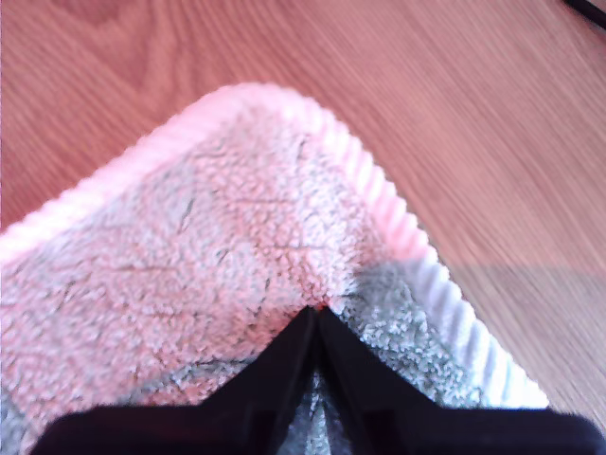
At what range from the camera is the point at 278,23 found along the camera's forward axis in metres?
0.156

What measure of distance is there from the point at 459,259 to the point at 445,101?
5.5cm

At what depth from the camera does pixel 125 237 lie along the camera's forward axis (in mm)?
136

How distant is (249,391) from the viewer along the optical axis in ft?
0.271

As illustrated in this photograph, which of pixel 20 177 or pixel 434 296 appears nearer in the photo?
pixel 434 296

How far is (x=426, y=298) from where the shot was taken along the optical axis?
0.413ft

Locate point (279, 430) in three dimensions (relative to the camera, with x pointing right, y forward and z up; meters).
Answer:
(-0.005, 0.075, -0.035)

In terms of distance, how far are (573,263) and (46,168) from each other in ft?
0.580

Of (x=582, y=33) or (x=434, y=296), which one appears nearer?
(x=434, y=296)

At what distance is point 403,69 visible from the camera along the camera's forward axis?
15.1 centimetres

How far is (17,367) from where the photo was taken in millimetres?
129

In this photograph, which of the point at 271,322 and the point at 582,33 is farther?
the point at 582,33

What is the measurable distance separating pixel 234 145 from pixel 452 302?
8.4 cm

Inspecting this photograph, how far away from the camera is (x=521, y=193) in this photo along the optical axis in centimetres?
14.2

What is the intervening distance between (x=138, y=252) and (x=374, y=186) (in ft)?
0.252

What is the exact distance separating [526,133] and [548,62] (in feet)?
0.093

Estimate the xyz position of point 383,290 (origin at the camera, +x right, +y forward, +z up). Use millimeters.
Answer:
(22, 128, -18)

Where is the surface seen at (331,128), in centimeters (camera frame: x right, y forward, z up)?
(0.7, 14.0, 3.3)

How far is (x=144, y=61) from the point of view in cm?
15.4

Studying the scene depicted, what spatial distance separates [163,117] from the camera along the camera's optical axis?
5.90 inches
